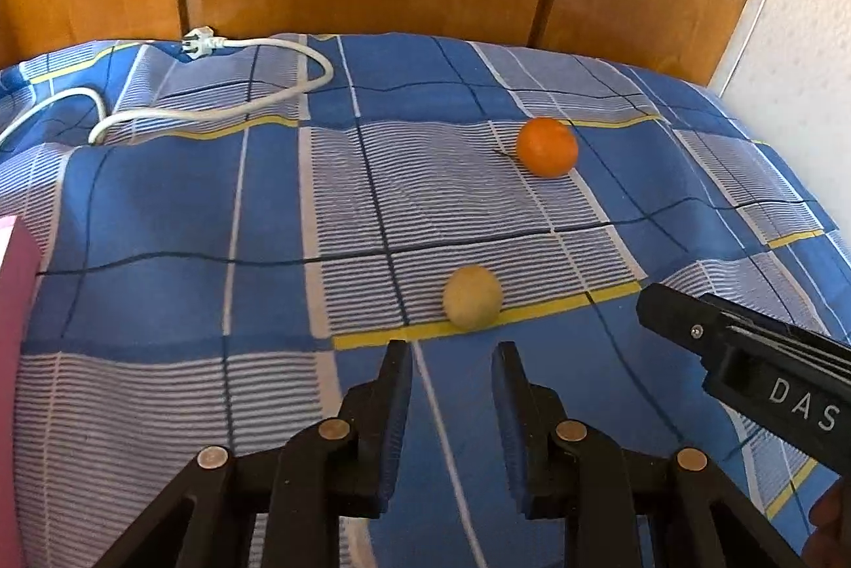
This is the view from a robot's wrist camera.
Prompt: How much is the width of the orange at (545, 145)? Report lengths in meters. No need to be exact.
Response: About 0.04 m

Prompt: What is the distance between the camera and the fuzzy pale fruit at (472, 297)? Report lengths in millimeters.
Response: About 167 mm

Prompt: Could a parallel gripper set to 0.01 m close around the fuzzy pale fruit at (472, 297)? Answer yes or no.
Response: No

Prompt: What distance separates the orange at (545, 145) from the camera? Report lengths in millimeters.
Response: About 238 mm

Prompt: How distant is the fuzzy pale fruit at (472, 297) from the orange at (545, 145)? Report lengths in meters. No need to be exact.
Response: About 0.12 m

